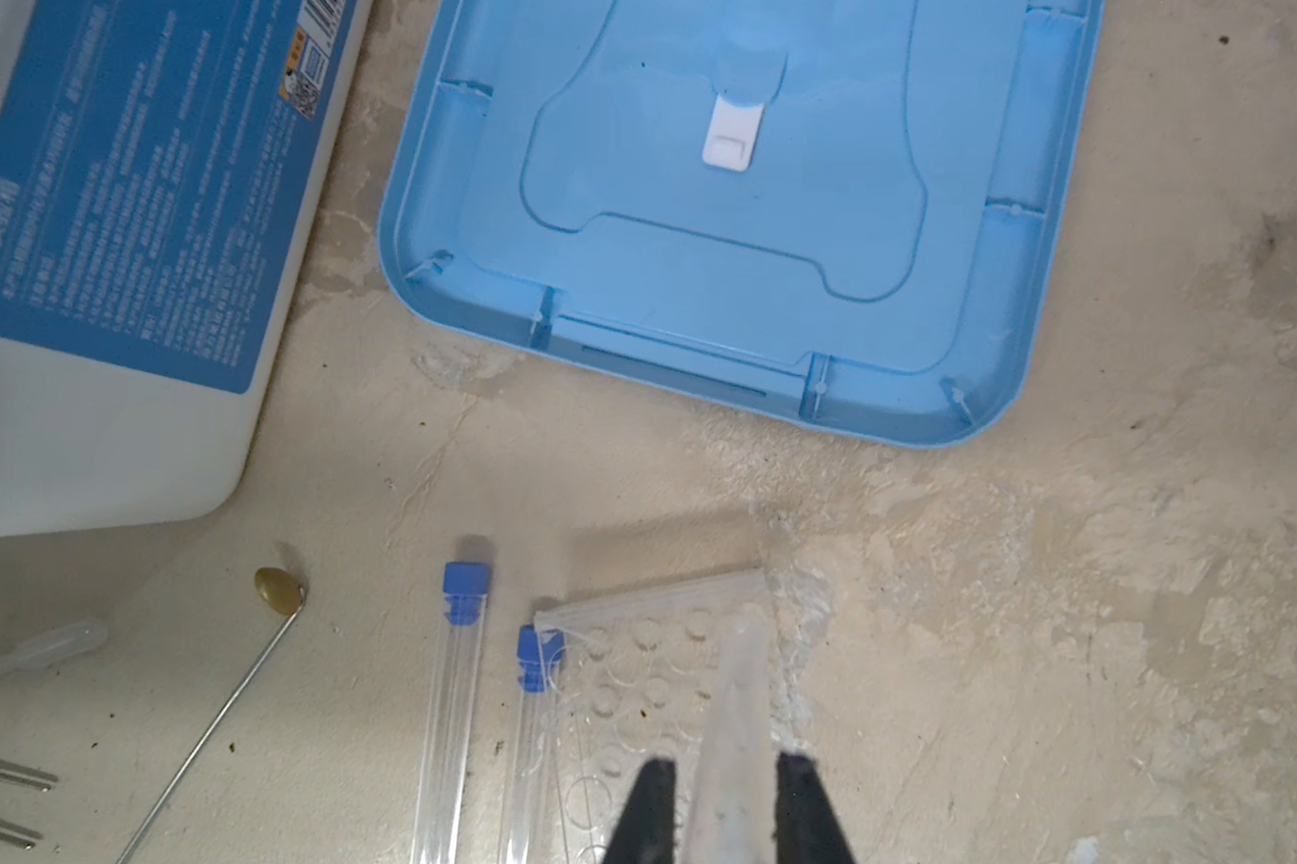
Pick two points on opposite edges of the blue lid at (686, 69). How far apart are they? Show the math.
True size: about 25.1 cm
Opposite edges: (437, 19), (1073, 148)
Apparent size = sqrt((1073 - 437)^2 + (148 - 19)^2) = 649 px
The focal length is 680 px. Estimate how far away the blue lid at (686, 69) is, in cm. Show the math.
Distance from the camera = focal length * true size / apparent size = 680 * 25.1 / 649 = 26.3 cm
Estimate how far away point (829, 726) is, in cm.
23.9
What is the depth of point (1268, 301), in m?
0.248
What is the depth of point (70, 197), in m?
0.178
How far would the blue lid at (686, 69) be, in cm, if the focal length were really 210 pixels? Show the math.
Distance from the camera = focal length * true size / apparent size = 210 * 25.1 / 649 = 8.1 cm
